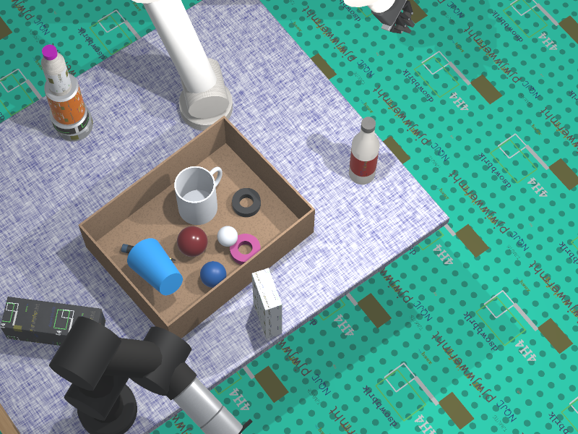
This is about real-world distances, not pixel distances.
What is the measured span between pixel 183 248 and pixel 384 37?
1382 mm

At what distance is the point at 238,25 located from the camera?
300.7cm

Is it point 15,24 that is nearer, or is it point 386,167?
point 386,167

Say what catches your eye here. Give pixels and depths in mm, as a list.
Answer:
- box (266,303): 2529 mm
- ball (212,273): 2680 mm

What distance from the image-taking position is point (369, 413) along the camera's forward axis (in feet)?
10.998

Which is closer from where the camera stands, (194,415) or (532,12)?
(194,415)

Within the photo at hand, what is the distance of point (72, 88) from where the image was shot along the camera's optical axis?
8.941 feet

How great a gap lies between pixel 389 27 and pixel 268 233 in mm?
518

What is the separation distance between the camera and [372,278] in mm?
3511

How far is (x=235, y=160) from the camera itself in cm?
285.5

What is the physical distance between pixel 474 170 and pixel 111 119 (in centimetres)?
121.0

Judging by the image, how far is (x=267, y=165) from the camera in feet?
8.955

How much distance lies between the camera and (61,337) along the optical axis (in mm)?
2619

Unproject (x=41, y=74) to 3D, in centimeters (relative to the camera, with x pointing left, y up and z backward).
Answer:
(73.9, 42.4, -377.7)

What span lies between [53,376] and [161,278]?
0.309 meters

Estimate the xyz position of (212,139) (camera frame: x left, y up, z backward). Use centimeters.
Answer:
(16.9, 17.2, -280.7)

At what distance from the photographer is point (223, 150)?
9.397 ft

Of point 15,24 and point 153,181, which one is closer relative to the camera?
point 153,181
